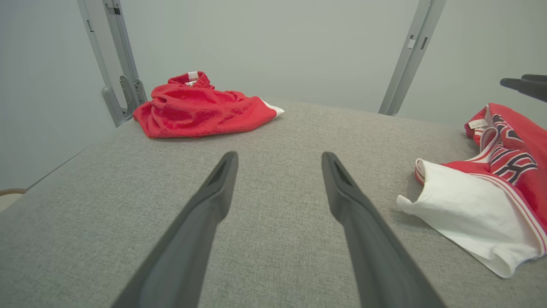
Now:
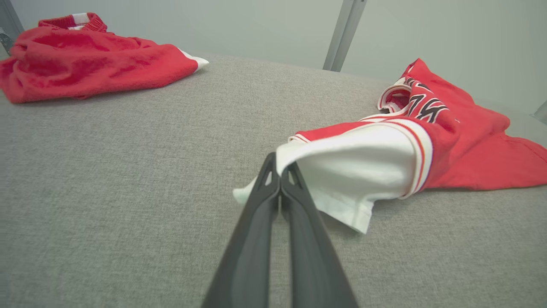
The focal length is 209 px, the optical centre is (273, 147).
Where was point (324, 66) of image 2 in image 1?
[380, 111]
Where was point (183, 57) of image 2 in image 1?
[265, 107]
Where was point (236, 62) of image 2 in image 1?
[305, 109]
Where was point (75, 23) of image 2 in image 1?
[189, 79]
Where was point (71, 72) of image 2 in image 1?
[193, 119]
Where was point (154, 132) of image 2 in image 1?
[247, 168]
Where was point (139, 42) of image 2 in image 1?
[235, 95]
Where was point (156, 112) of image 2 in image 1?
[247, 152]
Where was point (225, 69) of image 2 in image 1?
[296, 115]
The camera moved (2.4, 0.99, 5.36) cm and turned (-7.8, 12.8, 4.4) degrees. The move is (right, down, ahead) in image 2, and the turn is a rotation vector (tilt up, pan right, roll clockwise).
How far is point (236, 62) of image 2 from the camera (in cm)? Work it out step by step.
Same point in image 1: (305, 109)
Lens distortion: small
With the camera's turn undone = (305, 109) rotated by (7.8, -12.8, -4.4) degrees = (254, 78)
Parallax in x = 254 - 236 = 18 px
Pixels from centre = 254 - 273 = -19 px
Depth = (focal length * move right - pixels from centre * move ahead) / parallax = (209 * 2.4 - (-19) * 5.36) / 18 = (501.6 - (-101.84)) / 18 = 603.44 / 18 = 33.5 cm
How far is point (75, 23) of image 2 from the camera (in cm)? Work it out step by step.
Same point in image 1: (189, 79)
Lens distortion: too large to triangulate
Depth ≈ 26.5 cm
